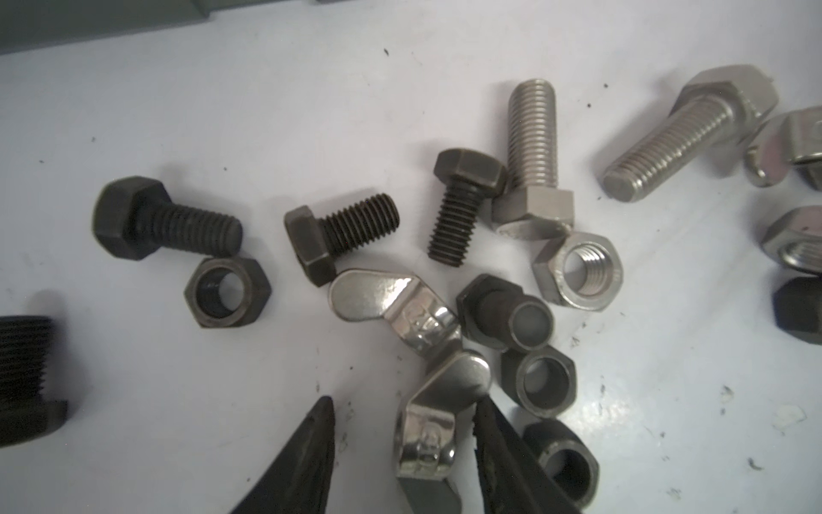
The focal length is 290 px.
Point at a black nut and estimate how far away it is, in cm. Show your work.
Location: (212, 315)
Endpoints: (226, 258), (229, 326)
Size in the image = sqrt((229 - 226)^2 + (326 - 258)^2) = 68 px
Physical size ≈ 2.0 cm
Depth = focal length * physical size / size in the image = 290 * 2.0 / 68 = 8.5 cm
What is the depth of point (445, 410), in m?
0.09
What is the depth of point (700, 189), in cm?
11.2
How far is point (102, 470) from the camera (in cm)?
9.3
